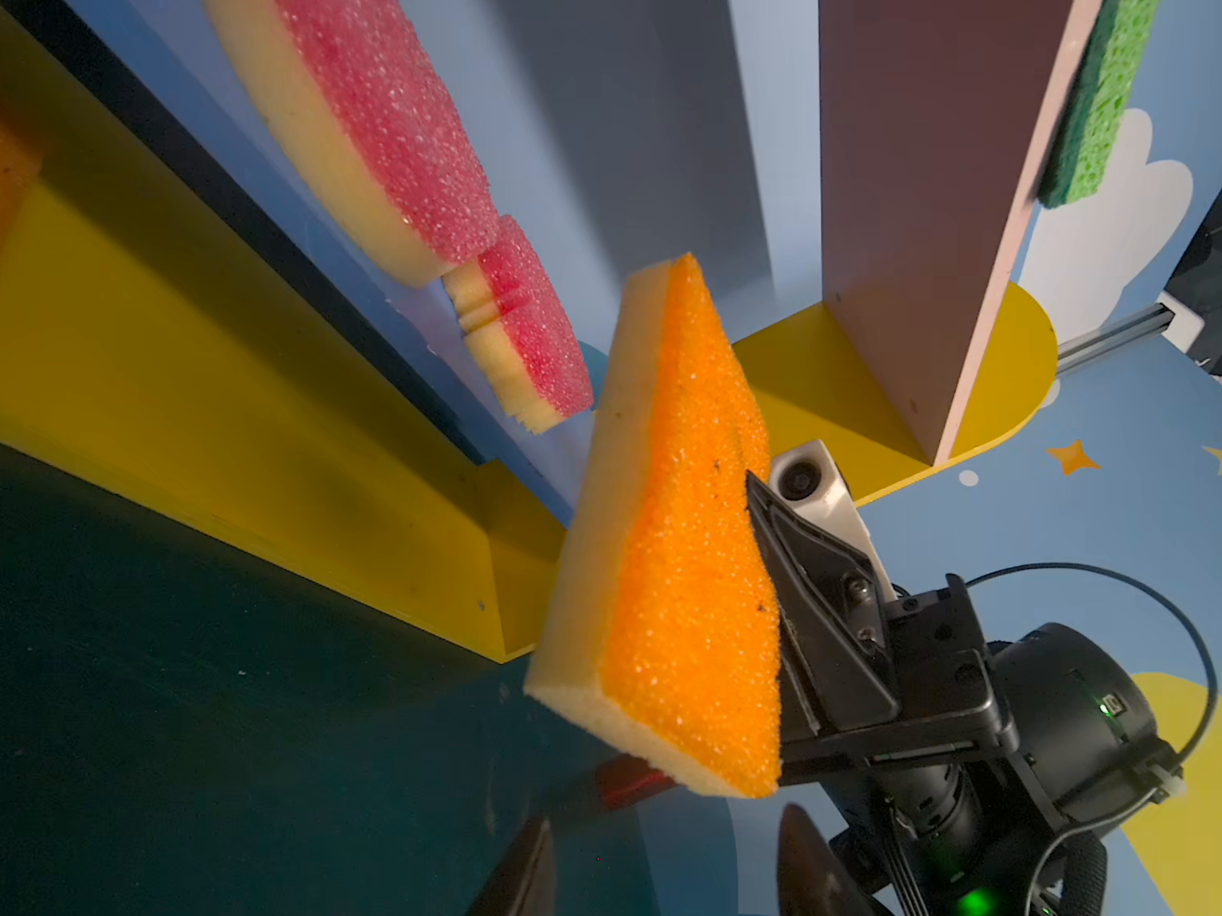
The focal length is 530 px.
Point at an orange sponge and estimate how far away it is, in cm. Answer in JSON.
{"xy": [658, 644], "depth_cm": 8.9}
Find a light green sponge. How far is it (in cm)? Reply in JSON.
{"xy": [1104, 80], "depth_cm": 20.2}
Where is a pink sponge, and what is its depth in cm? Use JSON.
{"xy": [329, 60], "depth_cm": 14.6}
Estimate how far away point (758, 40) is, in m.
0.391
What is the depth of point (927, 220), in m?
0.303
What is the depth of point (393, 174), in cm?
16.1
